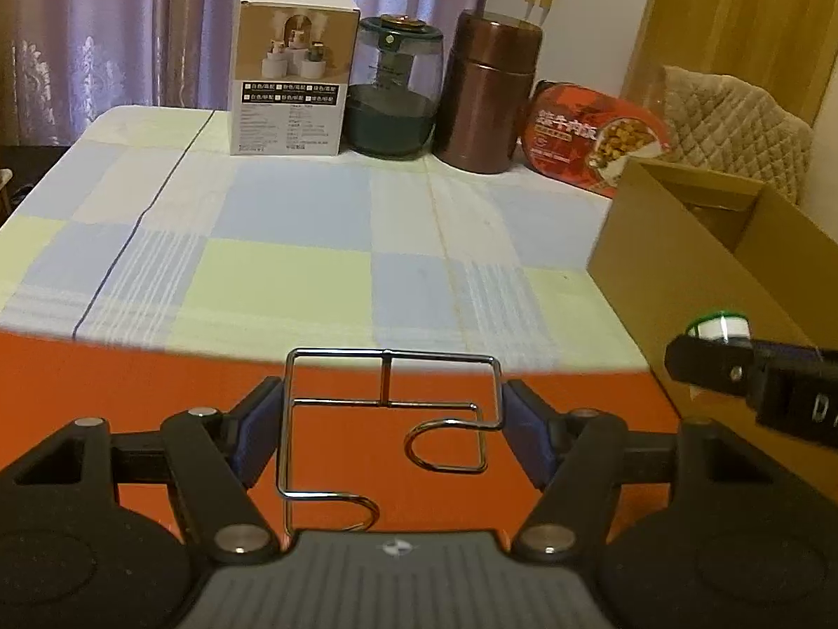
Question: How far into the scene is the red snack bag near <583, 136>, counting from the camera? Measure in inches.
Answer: 25.6 in.

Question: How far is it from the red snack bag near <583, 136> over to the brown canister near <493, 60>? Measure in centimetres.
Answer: I'd say 16.6 cm.

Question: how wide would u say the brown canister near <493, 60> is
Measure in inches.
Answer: 4.1 in

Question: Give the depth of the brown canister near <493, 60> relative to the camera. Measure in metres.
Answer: I'd estimate 0.579 m.

